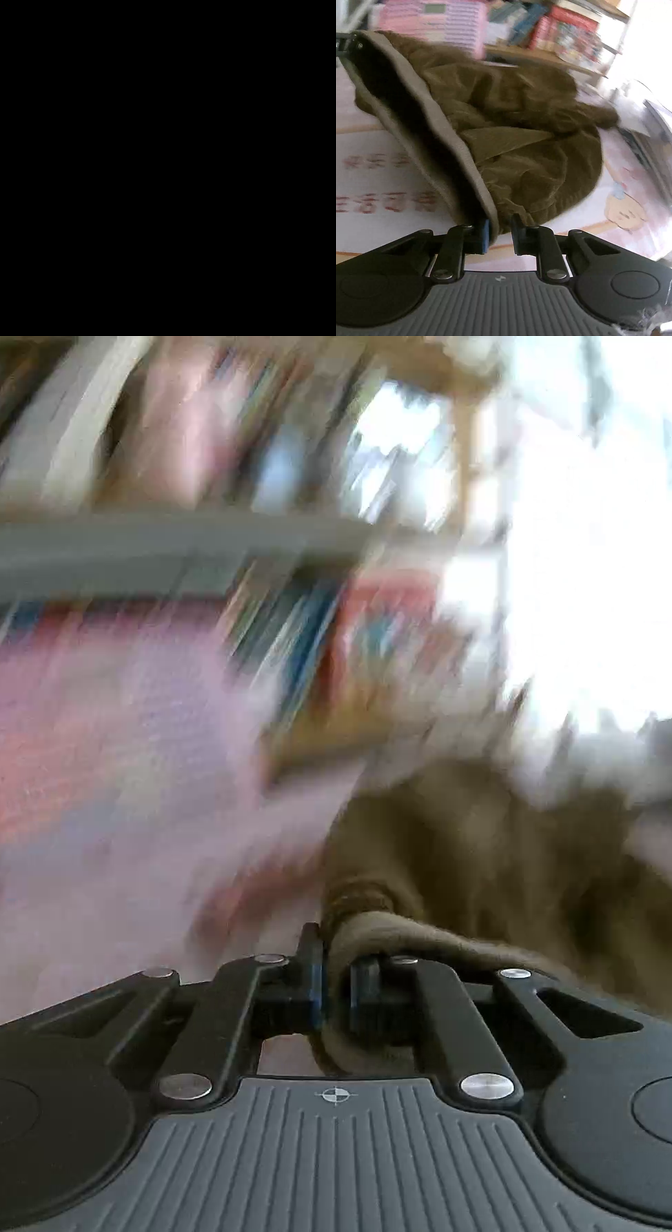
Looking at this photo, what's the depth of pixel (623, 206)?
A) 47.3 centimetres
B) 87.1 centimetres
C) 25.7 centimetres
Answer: C)
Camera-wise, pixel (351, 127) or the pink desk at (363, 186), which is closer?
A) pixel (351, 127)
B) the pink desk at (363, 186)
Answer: B)
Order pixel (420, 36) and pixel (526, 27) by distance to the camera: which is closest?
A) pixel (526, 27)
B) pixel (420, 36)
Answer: B)
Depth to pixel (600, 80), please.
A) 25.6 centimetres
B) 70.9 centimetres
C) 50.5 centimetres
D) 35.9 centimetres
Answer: C)
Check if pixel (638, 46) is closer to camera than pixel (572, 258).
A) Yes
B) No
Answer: B)
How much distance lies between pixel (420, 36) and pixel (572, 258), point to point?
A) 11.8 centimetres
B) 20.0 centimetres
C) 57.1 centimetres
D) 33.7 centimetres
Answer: C)
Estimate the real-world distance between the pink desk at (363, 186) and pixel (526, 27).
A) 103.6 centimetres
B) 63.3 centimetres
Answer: B)
